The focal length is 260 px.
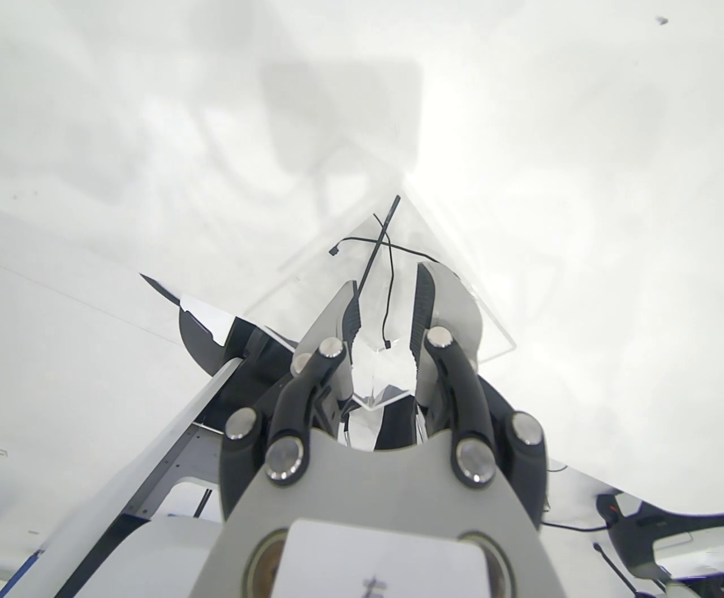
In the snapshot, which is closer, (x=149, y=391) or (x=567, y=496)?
(x=149, y=391)

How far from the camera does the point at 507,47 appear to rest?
9.7 centimetres

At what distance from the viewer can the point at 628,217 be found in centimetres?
12.6

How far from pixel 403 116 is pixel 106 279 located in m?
1.455

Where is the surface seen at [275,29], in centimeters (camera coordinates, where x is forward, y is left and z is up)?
(9.9, 4.2, 9.8)

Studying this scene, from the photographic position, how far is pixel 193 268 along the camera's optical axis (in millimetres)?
158

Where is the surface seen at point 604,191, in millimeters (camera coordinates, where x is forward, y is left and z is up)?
(120, -105, 42)

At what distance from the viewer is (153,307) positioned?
3.553 feet

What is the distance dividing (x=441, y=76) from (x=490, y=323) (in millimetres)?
137

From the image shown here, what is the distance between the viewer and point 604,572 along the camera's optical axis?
2219mm

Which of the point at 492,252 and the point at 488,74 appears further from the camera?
the point at 492,252

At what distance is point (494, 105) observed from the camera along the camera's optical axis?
106 mm

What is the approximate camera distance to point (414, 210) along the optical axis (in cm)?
13.1

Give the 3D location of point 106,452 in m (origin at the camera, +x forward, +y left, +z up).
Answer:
(1.724, 1.904, -1.184)

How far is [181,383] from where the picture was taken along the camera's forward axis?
4.365ft

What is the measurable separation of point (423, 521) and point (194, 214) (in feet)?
0.549

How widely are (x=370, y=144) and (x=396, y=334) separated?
11.8cm

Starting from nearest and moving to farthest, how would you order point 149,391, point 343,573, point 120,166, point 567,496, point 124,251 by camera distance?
point 343,573 < point 120,166 < point 124,251 < point 149,391 < point 567,496

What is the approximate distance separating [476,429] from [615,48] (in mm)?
143

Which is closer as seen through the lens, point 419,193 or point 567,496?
point 419,193

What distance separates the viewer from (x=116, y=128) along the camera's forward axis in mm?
120

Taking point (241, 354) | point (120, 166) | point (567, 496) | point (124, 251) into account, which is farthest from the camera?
point (567, 496)

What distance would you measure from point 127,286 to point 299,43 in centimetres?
138.5
